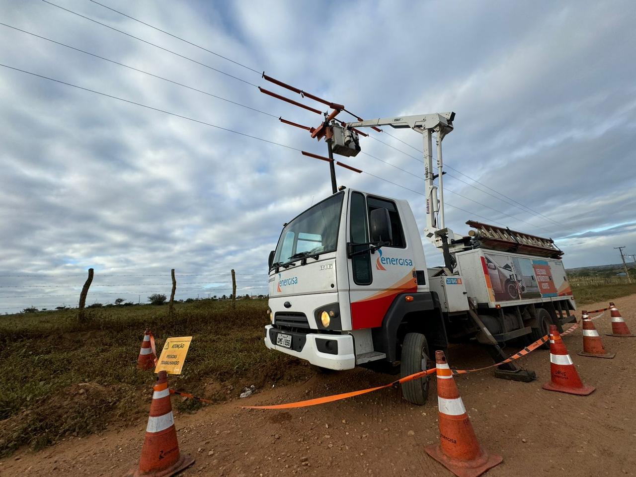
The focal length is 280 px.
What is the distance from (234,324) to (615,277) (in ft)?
166

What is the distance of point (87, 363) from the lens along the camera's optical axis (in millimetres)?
5410

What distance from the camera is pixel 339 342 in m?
2.79

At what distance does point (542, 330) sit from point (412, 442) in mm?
5288

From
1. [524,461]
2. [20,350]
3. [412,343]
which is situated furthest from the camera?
[20,350]

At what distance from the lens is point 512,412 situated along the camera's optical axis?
3.27m

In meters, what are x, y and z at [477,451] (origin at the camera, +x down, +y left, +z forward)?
(1.76, -1.32, 2.28)

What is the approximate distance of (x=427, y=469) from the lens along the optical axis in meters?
2.27

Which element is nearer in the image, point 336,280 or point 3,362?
point 336,280

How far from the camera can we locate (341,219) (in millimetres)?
3406

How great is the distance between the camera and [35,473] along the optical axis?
263cm

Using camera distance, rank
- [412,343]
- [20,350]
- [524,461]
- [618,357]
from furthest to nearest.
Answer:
[20,350] → [618,357] → [412,343] → [524,461]

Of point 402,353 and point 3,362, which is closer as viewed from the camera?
point 402,353

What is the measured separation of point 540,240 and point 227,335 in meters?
8.97

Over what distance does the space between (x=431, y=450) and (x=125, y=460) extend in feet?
9.64

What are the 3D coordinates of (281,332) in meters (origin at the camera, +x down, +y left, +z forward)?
(1.25, 0.48, 3.70)

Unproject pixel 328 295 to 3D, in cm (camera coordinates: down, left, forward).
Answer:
(63, -12, 304)

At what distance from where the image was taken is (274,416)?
11.5 ft

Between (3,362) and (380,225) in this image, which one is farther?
(3,362)

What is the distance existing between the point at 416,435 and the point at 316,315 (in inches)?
61.7

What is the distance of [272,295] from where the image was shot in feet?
14.0

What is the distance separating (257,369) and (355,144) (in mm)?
6357

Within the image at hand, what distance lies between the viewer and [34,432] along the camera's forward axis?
319 cm
